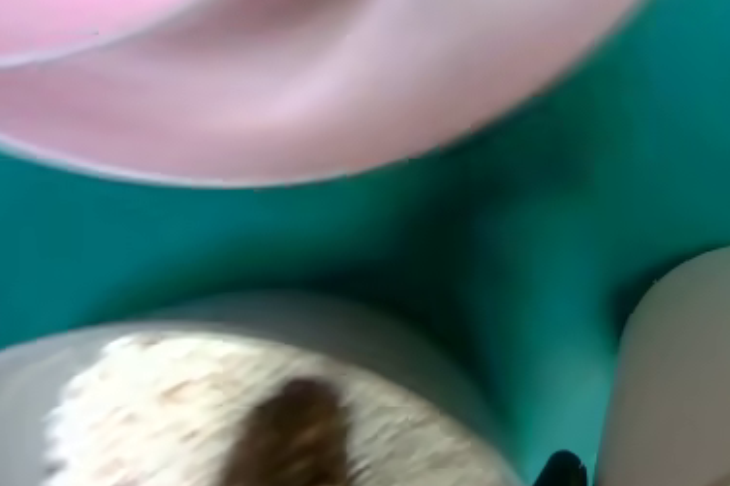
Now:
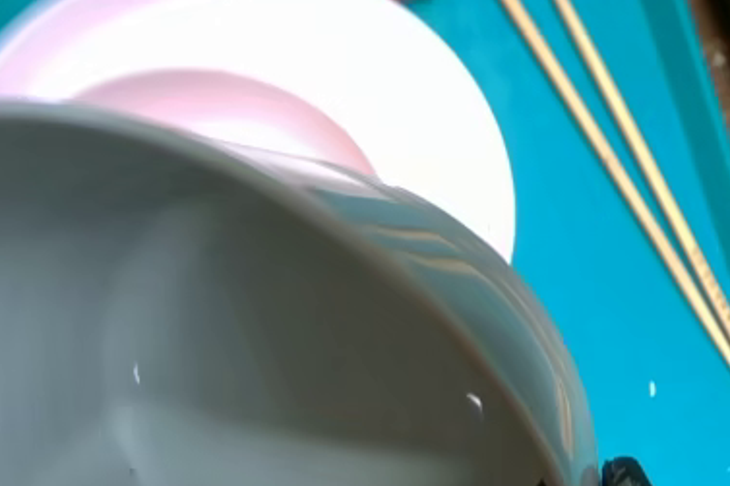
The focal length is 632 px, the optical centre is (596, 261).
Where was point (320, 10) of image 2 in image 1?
out of view
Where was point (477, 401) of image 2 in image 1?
moved
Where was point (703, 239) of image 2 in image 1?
out of view
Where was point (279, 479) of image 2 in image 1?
out of view
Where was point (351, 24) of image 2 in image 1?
out of view
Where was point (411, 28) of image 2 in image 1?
out of view
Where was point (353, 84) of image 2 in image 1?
out of view
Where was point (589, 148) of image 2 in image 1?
out of view
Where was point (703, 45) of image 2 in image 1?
out of view
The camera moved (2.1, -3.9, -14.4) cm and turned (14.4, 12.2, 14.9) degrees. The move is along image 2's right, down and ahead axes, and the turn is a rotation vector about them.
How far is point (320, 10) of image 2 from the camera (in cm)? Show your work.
Match in image 1: out of view, so can't triangulate
Depth by eye ≈ 23.5 cm
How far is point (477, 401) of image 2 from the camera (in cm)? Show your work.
Match in image 1: it moved, so can't triangulate
Depth by eye ≈ 12.0 cm
